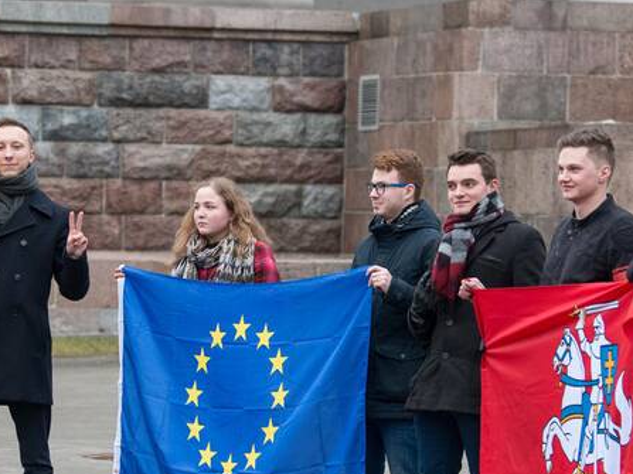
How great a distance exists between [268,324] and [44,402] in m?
1.00

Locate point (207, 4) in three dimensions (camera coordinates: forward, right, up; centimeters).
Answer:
(2517, -109, 231)

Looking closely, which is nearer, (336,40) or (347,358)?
(347,358)

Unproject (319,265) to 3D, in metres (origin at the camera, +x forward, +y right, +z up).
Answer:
(25.18, 0.03, -0.28)

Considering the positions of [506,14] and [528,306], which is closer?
[528,306]

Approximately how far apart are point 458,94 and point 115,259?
3834 millimetres

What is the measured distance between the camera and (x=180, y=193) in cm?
2534

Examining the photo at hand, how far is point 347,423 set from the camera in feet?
33.7

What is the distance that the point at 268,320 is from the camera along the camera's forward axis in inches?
417

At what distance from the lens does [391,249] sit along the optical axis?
10043mm

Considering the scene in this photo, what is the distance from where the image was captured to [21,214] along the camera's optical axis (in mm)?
10664

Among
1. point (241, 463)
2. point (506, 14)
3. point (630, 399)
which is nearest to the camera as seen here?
point (630, 399)

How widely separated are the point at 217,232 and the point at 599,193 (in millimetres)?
2071

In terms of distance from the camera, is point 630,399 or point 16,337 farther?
point 16,337

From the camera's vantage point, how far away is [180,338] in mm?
10726

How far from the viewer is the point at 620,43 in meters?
24.0

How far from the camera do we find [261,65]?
2553 cm

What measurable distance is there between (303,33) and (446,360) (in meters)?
16.2

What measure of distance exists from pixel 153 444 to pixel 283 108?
49.7 feet

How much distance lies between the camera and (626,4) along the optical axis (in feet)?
79.0

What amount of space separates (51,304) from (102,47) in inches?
105

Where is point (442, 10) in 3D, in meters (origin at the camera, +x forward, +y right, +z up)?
(24.28, 1.20, 2.16)

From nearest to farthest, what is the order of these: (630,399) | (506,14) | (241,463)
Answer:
(630,399) < (241,463) < (506,14)
